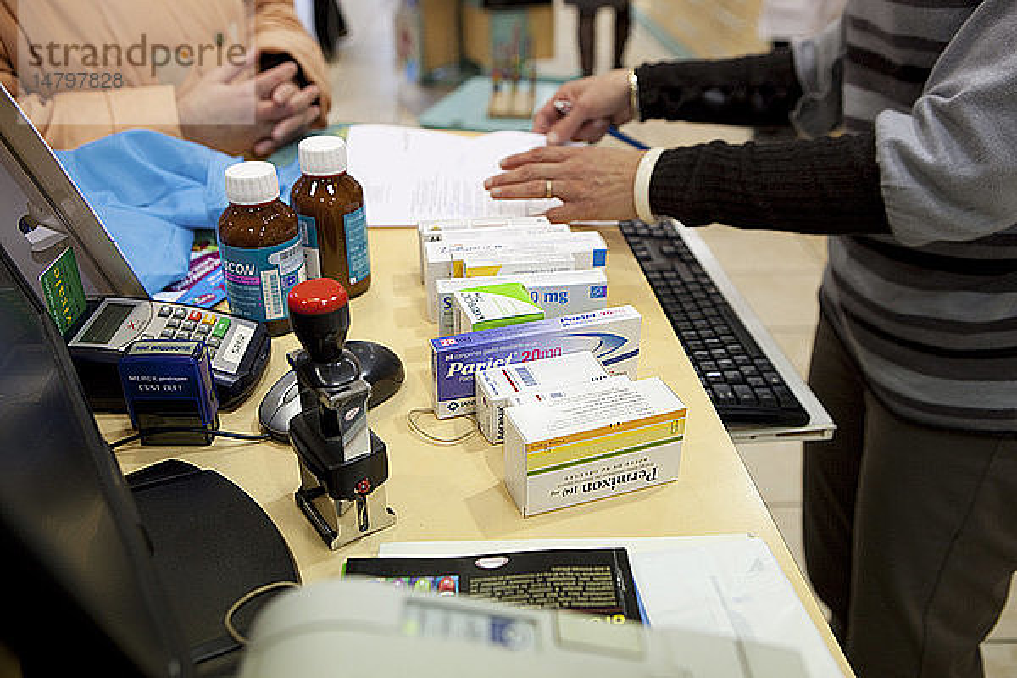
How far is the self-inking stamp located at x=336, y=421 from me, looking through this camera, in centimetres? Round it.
About 74cm.
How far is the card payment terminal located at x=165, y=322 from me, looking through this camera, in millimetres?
About 891mm.
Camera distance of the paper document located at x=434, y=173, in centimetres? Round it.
About 120cm.
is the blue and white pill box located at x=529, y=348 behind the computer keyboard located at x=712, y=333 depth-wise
No.
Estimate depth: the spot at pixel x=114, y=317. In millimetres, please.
About 891mm.
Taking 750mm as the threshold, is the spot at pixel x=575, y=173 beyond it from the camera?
Yes.
